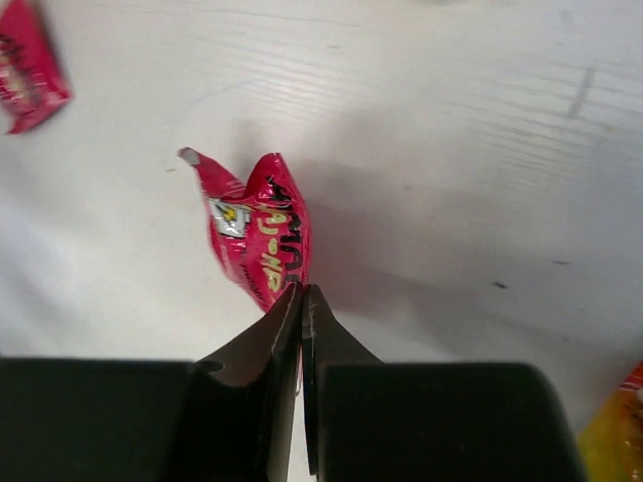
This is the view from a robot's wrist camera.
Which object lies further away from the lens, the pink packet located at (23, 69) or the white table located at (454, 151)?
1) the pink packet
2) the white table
1

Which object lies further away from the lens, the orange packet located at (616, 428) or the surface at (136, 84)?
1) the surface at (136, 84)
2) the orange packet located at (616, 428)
1

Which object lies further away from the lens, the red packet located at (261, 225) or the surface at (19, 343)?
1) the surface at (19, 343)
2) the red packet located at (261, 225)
1

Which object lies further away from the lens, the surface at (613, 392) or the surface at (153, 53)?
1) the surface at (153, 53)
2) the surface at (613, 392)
1

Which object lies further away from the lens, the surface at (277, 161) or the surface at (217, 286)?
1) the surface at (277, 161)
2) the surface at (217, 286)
2

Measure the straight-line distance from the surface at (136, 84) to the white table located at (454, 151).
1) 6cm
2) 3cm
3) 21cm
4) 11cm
3

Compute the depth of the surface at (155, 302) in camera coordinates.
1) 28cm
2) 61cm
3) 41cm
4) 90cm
1

